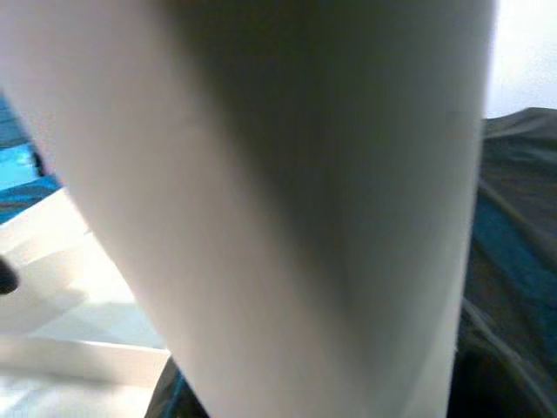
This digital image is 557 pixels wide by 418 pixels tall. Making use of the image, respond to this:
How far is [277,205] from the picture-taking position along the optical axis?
0.131ft

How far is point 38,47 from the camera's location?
1.45 inches

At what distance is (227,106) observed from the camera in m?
0.036

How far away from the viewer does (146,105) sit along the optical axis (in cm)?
3.7

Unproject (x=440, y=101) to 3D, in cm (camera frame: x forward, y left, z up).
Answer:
(4.4, -2.0, 1.3)

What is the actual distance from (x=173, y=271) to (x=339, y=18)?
0.118ft

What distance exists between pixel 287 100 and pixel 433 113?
0.020 meters

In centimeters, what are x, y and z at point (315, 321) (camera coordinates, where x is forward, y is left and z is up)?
(4.6, -0.5, -1.5)

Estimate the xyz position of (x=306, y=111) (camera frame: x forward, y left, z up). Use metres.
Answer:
(0.036, -0.003, 0.010)

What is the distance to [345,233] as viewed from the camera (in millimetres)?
43

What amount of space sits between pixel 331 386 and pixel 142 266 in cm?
3.3

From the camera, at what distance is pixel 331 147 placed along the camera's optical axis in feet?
0.126

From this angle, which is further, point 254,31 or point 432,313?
point 432,313

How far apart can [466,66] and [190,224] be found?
41 millimetres

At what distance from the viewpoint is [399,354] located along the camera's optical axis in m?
0.053

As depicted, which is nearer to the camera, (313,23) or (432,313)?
(313,23)

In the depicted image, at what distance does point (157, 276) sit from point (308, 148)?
0.092 feet

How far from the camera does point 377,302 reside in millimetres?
48

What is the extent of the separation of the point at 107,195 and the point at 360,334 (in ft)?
0.126

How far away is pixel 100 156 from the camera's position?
0.042 meters
